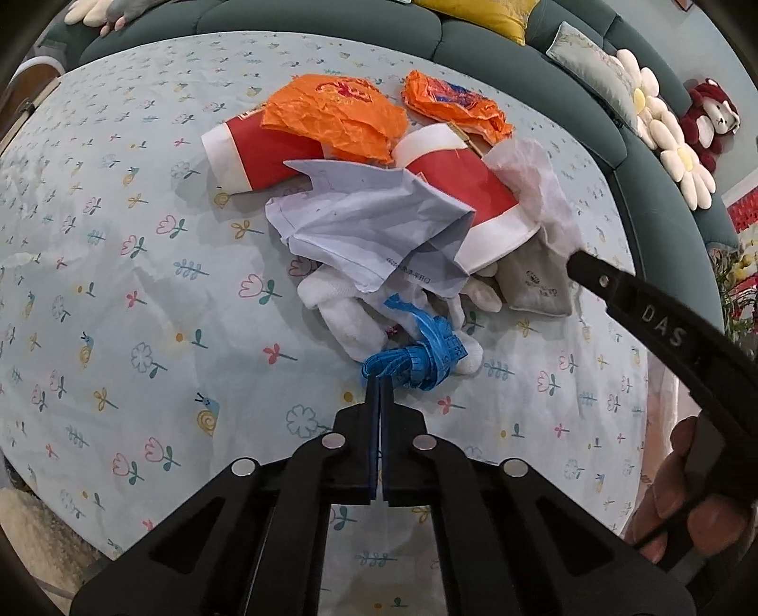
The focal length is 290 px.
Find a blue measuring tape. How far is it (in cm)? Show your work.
Pixel: (417, 363)
Endpoints: (404, 386), (430, 316)
Apparent size = sqrt((430 - 404)**2 + (386 - 316)**2) = 75 px
Physical size ~ 3.7 cm
Depth = focal length * physical size / apparent size = 290 * 3.7 / 75 = 14.3 cm
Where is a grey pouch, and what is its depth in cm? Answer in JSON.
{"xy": [536, 289], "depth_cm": 17.8}
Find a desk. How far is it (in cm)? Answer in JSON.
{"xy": [142, 285], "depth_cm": 12.8}
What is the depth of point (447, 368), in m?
0.135
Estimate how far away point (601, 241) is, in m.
0.242
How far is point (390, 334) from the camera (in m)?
0.150
